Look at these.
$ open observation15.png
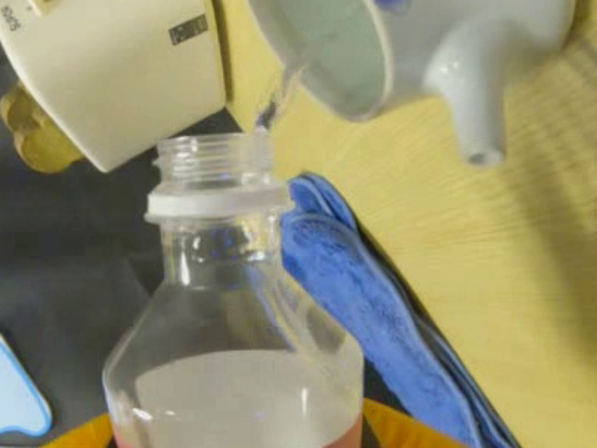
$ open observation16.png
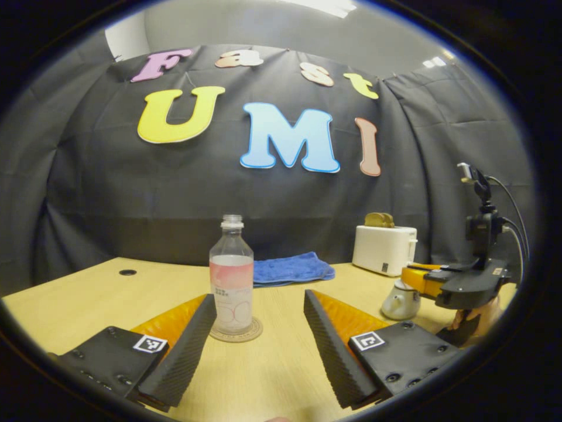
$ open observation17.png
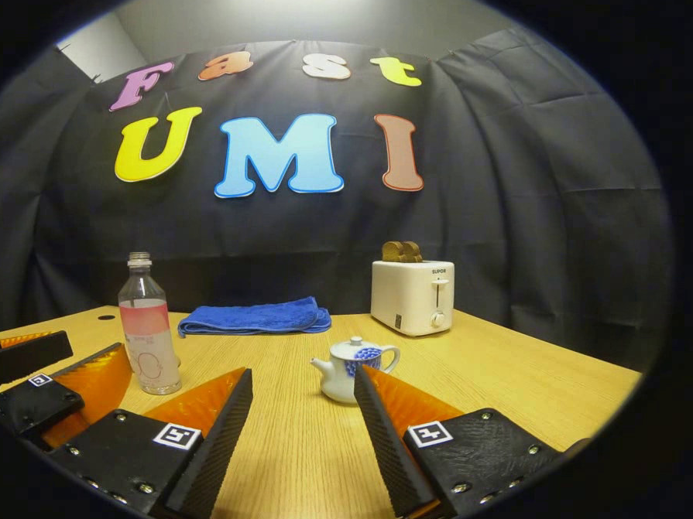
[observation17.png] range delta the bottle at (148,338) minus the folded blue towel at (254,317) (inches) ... -12.7
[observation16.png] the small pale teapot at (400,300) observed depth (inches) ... 10.2
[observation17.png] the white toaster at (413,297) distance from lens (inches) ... 18.6
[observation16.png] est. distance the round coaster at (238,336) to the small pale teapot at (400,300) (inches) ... 11.8
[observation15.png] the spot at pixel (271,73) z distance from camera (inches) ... 16.1
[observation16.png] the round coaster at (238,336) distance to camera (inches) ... 9.4
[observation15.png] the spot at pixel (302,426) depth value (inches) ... 3.8
